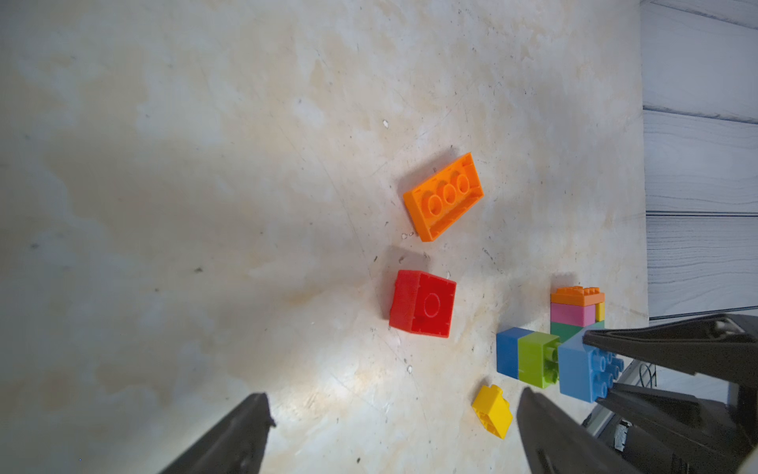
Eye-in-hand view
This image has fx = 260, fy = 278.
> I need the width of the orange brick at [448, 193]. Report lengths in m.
0.032 meters
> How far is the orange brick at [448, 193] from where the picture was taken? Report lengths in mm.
Maybe 178 millimeters.
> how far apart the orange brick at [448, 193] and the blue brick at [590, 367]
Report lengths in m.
roughly 0.140 meters
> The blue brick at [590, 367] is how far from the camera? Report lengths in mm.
It's 172 millimeters away.
